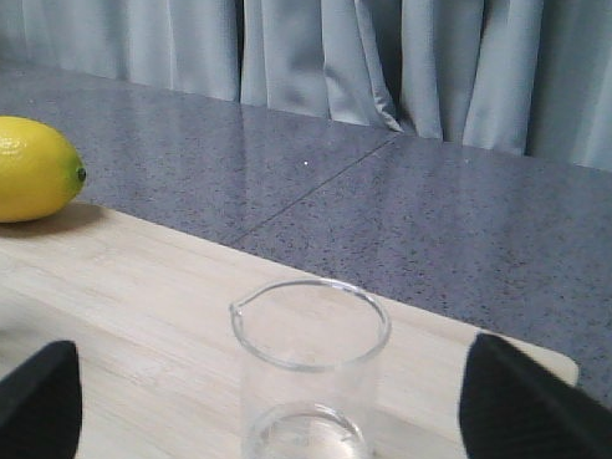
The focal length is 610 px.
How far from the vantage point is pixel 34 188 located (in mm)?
341

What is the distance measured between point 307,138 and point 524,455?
52.0 cm

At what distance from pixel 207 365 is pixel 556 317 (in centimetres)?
19.0

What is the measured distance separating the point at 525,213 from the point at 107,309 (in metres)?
0.307

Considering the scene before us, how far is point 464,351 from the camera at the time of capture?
273mm

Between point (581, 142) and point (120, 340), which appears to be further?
point (581, 142)

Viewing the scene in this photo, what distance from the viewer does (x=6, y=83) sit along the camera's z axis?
0.758 metres

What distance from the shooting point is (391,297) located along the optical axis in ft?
1.129

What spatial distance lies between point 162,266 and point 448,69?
37.3 centimetres

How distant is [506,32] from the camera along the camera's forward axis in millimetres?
541

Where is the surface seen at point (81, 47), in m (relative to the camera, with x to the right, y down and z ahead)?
(-0.305, -0.247, 0.815)

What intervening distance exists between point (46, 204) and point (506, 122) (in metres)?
0.408

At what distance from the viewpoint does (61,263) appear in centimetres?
32.9

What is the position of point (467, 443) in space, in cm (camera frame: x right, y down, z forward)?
(3.2, 4.2, 12.5)

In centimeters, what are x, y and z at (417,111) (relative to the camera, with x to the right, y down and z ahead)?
(11.0, -11.7, 60.5)

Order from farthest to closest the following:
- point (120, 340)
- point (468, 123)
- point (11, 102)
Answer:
point (11, 102) > point (468, 123) > point (120, 340)

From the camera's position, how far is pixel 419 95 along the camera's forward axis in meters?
0.594

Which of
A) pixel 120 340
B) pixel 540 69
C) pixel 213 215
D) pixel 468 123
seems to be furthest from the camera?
pixel 468 123

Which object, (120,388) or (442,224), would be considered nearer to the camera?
(120,388)

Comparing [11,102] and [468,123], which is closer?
[468,123]

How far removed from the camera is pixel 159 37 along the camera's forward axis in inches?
29.71

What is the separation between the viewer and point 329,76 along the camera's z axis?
650mm

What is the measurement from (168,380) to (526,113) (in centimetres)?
43.7
